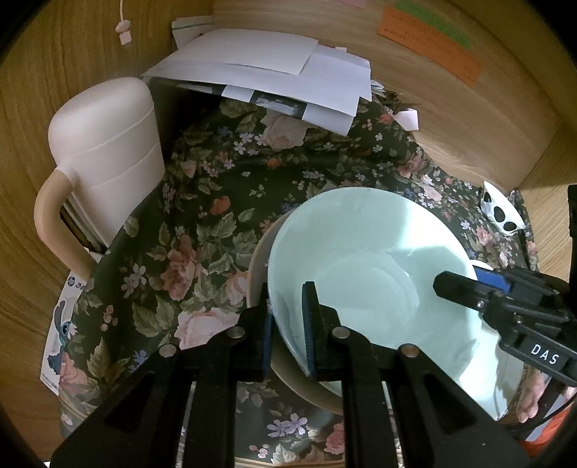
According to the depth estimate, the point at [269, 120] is 217 millimetres from the camera.
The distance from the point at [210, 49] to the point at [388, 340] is 310 millimetres.
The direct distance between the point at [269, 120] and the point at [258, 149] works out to 40 millimetres.
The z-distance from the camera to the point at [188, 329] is 143 millimetres.
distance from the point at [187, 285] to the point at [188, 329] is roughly 46 millimetres
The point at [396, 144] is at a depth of 268 millimetres.
